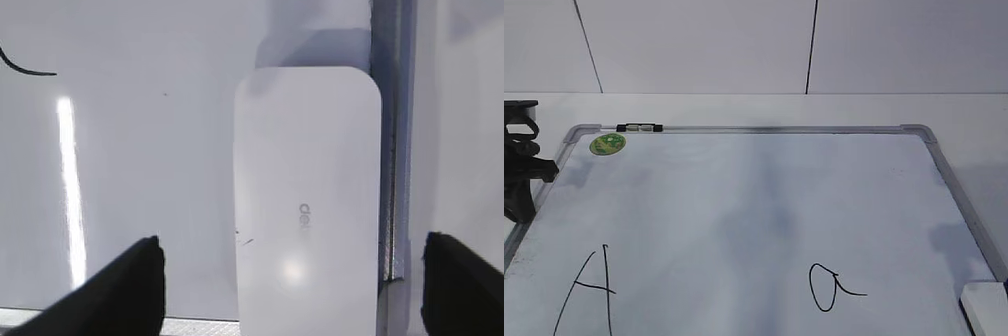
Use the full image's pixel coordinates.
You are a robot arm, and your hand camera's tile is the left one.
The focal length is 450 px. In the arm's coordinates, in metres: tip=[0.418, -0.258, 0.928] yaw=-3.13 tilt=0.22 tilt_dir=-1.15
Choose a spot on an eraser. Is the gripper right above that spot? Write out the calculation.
Eraser: at (307, 215)
Going straight down, the gripper lands at: (302, 197)
Offset right in the image ≈ 0.002 m
Offset up in the image ≈ -0.007 m
Image right, in the arm's axes = (cos(yaw), sin(yaw)) = (cos(-3.13), sin(-3.13)) = (-1.000, -0.012)
Image up, in the arm's axes = (-sin(yaw), cos(yaw)) = (0.012, -1.000)
Move = offset right × image right + offset up × image up = 0.002 × (-1.000, -0.012) + (-0.007) × (0.012, -1.000) = (-0.002, 0.007) m
New position = tip + move = (0.418, -0.258) + (-0.002, 0.007) = (0.416, -0.251) m
Distance to move = √((-0.002)² + 0.007²) = 0.007 m
Lined up (within 0.02 m)? 0.007 < 0.02, so yes
